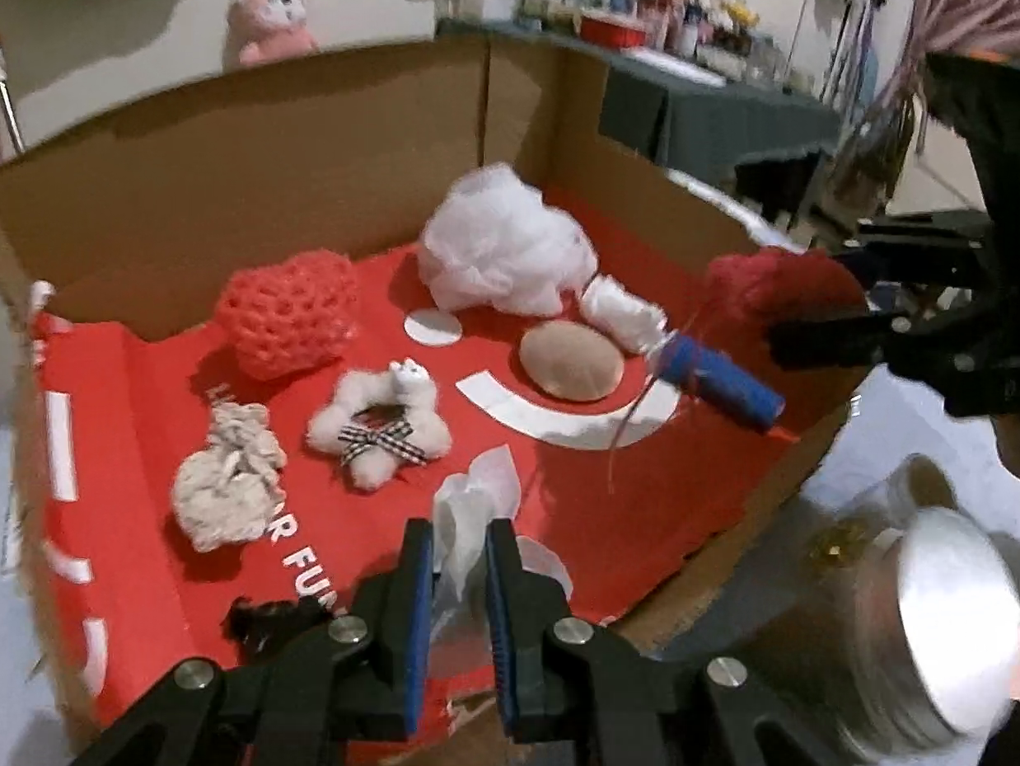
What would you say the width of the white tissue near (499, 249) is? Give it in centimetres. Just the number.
8.7
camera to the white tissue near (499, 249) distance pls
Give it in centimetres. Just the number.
24.6
